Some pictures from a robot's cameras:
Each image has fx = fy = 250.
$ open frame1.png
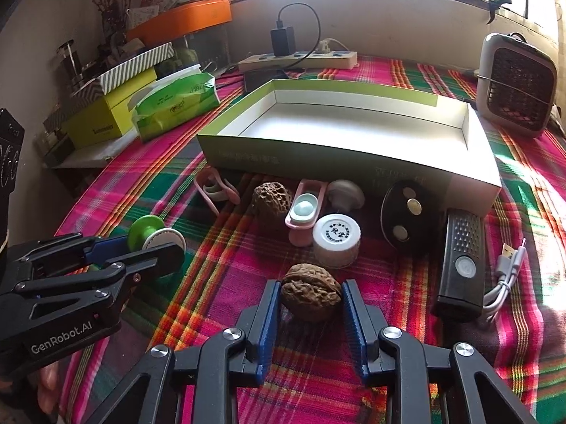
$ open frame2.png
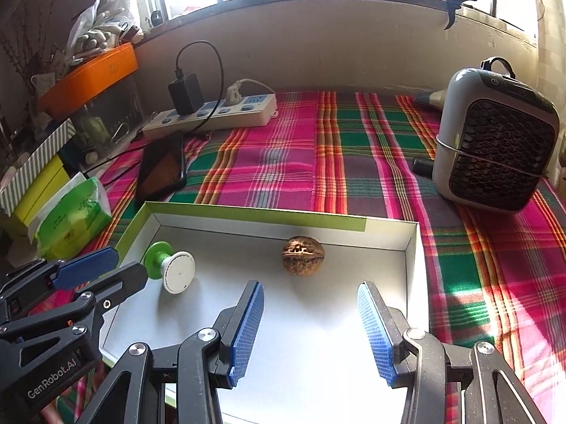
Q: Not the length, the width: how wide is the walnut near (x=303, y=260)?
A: 3.0 cm
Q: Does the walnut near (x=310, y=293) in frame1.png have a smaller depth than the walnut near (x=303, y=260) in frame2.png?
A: yes
